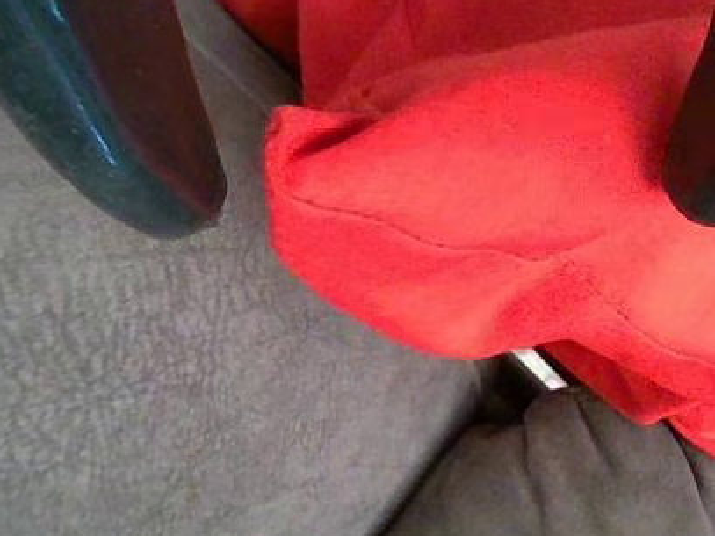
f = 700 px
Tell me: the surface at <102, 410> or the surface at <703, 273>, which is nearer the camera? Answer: the surface at <703, 273>
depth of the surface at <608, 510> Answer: 229 mm
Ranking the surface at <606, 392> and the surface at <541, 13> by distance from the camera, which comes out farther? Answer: the surface at <606, 392>
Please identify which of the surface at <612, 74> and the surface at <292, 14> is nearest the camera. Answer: the surface at <612, 74>
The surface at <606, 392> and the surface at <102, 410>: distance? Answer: 161 mm
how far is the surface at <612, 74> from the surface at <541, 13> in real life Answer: 50 mm
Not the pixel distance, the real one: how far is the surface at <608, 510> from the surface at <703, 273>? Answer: 136 mm
